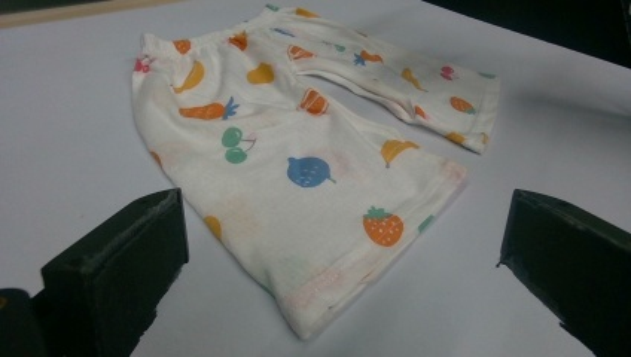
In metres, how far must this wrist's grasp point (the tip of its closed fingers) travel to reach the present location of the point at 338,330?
0.068

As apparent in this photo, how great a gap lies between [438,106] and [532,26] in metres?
0.353

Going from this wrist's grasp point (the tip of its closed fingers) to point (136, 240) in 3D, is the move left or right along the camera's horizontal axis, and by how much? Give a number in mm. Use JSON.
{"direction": "left", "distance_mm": 45}

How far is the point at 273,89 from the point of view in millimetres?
272

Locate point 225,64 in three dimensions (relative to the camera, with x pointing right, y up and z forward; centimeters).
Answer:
(-8.0, 10.1, 28.6)

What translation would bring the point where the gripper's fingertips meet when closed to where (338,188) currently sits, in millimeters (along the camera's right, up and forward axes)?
(5, 2, 90)

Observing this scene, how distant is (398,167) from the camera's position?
8.82 inches

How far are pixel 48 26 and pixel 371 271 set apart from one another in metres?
0.374

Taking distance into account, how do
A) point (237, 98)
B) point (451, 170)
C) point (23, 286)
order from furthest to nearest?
1. point (237, 98)
2. point (451, 170)
3. point (23, 286)

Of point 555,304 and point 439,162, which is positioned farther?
point 439,162

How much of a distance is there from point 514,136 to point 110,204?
1.010 ft

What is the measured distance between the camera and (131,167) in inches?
7.73

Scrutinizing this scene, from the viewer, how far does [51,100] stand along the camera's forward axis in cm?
23.1

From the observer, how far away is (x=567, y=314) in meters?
0.066

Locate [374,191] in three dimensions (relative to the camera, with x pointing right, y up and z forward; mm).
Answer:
(37, -8, 207)

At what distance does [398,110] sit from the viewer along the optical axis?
0.897ft

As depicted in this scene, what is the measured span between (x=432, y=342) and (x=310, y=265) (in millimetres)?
66

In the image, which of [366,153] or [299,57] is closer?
[366,153]

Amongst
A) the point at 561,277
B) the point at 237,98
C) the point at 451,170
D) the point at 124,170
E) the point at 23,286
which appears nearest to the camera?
the point at 561,277

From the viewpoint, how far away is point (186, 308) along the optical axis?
0.142 metres

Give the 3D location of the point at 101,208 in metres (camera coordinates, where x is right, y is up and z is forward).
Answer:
(-0.115, -0.016, 0.173)

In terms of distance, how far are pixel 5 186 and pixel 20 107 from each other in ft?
0.261

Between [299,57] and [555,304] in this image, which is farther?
[299,57]

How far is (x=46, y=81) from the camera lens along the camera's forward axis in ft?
0.812

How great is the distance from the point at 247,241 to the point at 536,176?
0.221 metres

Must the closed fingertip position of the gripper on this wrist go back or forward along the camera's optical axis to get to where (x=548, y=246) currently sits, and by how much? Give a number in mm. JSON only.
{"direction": "back", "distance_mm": 44}

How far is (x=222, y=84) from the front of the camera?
0.266 meters
